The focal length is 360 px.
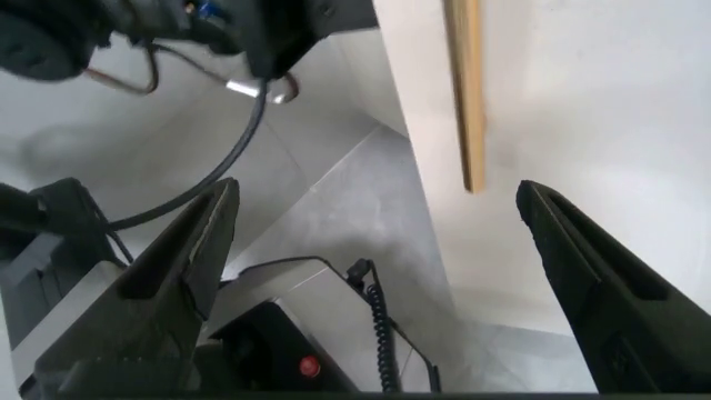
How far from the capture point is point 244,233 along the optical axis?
0.938 m

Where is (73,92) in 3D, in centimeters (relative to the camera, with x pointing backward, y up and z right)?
(-54.7, 16.2, -42.2)

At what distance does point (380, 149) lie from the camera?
0.943m

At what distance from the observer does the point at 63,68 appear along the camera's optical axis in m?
0.235

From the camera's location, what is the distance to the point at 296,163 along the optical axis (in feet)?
2.970

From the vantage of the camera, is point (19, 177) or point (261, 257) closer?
point (19, 177)

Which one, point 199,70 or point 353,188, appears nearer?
point 199,70

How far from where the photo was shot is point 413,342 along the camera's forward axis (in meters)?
0.700

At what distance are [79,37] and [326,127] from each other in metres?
0.675

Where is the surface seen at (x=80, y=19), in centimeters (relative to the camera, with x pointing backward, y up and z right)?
(-22.6, 11.3, -17.0)

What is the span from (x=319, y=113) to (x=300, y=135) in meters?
0.066

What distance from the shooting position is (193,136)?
0.702m

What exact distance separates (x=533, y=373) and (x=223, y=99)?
2.430ft

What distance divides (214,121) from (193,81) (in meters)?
0.090

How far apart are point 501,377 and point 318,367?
32.8 cm

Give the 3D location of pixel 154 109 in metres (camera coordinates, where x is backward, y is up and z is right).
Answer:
(-0.633, 0.158, -0.346)

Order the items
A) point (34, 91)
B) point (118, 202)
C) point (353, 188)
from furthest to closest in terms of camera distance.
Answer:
point (353, 188)
point (118, 202)
point (34, 91)

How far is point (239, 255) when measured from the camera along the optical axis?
0.963 metres

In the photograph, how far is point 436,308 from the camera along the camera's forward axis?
71.7cm

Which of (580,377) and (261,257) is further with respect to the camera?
(261,257)

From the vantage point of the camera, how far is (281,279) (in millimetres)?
832

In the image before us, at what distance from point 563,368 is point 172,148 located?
0.796 metres

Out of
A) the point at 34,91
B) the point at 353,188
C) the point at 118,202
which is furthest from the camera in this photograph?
the point at 353,188
